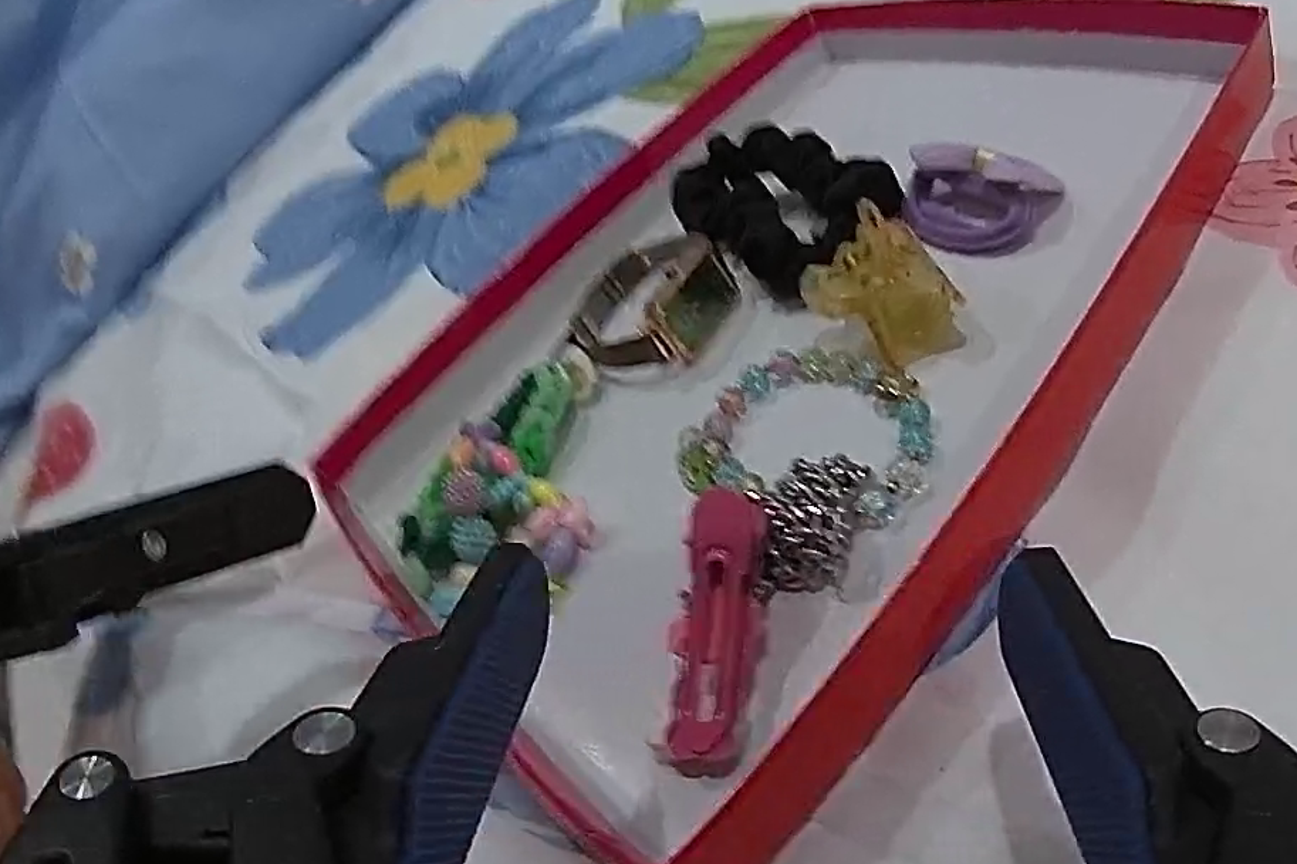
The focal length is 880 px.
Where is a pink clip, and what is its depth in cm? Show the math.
Position in the image: (719, 635)
Opposite edges: (676, 627), (763, 640)
Span in the image = √((763 - 676)² + (640 - 627)²) = 88 px
Real span ≈ 1.9 cm
Depth = focal length × real span / span in the image = 880 × 1.9 / 88 = 19.0 cm
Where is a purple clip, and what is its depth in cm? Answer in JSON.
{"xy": [972, 199], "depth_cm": 25.9}
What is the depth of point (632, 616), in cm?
20.6
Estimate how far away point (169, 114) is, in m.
0.530
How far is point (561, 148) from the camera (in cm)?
39.4
